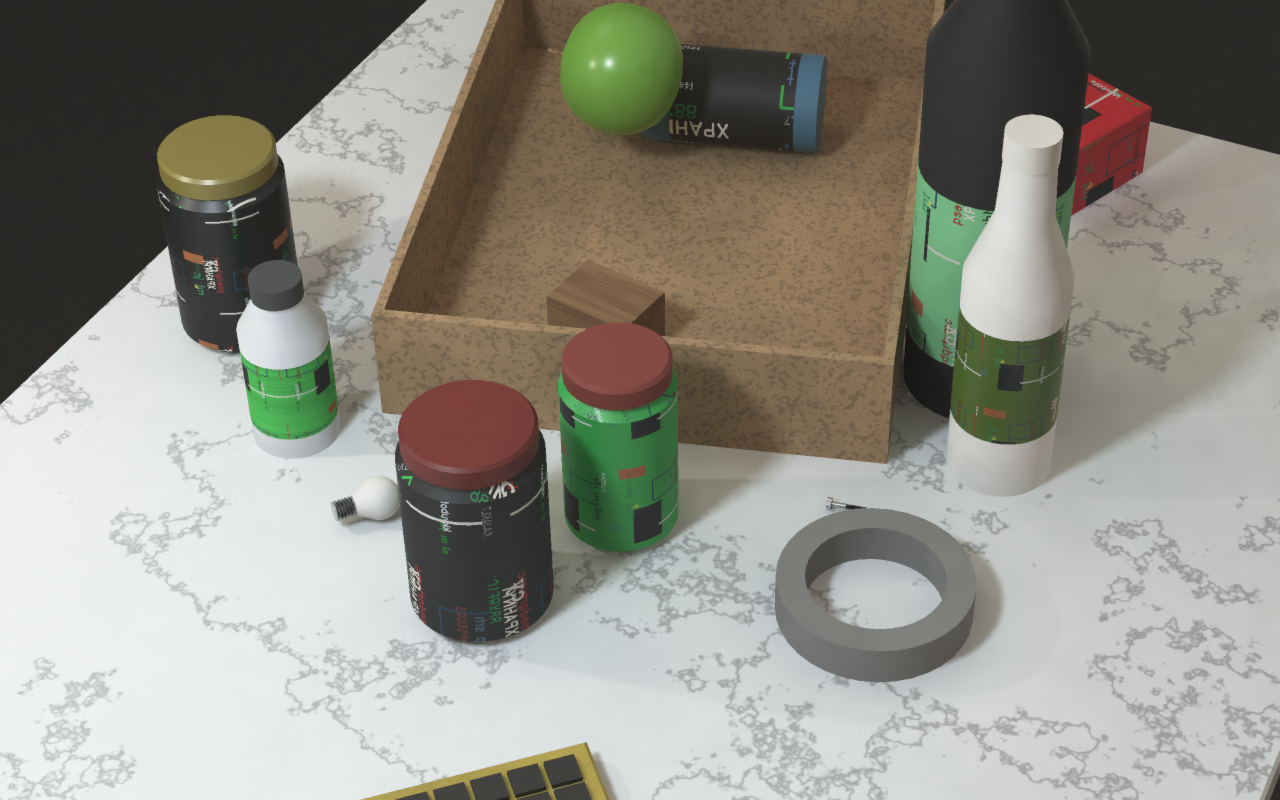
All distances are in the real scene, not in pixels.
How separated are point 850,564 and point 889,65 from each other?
479 mm

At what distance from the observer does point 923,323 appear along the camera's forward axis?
141.6 centimetres

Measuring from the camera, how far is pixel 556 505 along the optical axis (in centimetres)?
139.3

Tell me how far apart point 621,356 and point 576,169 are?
1.165 ft

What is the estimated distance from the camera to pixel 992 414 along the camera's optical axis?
1354 mm

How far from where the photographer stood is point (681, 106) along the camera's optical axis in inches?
63.38

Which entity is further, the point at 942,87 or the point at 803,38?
the point at 803,38

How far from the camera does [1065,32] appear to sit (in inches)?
50.80

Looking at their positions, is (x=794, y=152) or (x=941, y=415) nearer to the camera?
(x=941, y=415)

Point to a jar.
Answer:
[221,219]

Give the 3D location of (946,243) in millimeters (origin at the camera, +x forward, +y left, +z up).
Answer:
(1366, -171, 87)

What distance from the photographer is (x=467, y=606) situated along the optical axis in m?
1.29

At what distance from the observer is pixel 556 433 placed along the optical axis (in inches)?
56.66

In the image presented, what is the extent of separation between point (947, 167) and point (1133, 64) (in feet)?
5.86

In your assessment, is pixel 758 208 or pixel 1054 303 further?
pixel 758 208

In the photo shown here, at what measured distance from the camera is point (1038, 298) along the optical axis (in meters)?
1.30

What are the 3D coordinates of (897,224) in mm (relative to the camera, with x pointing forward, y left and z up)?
(1581, -166, 113)

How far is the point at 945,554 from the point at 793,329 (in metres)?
0.23
